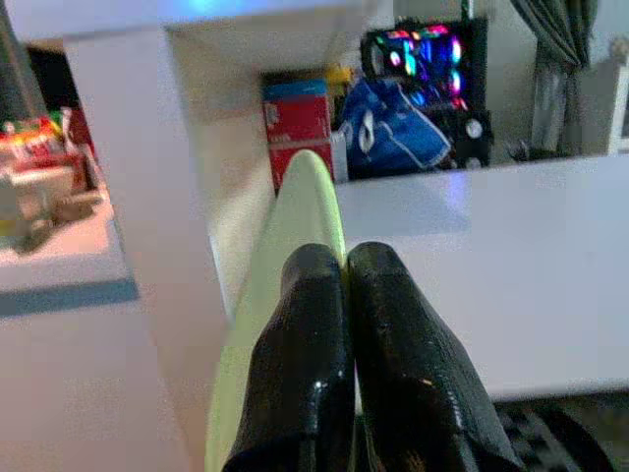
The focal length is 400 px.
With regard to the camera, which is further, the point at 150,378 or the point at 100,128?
the point at 150,378

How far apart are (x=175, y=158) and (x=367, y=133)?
689 mm

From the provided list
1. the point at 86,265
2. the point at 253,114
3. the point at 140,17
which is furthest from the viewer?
the point at 253,114

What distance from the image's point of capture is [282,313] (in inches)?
2.76

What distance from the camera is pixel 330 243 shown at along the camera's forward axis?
10.3cm

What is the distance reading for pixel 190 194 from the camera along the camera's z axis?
1.263ft

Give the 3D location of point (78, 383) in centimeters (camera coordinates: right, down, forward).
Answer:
(-30.0, 19.0, 50.4)

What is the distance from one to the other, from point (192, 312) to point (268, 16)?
0.31 metres

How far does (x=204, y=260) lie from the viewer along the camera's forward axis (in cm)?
41.1

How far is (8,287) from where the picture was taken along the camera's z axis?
440 millimetres

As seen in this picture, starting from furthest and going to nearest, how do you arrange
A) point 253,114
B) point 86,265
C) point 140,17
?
point 253,114
point 86,265
point 140,17

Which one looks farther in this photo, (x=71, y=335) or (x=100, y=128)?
(x=71, y=335)

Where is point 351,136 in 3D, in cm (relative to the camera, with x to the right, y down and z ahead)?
(9.5, -24.4, 98.5)

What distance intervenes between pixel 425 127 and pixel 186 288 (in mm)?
792

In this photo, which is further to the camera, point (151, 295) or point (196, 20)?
point (151, 295)

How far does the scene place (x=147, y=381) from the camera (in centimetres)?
49.6

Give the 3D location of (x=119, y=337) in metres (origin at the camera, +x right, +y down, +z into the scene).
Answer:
(-0.232, 0.124, 0.472)

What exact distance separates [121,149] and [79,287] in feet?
0.58

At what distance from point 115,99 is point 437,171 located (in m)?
0.84

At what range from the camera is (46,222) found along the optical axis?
1.674 feet

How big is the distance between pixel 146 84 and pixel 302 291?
351mm

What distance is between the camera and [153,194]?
0.39 m

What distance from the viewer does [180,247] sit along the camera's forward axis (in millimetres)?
406
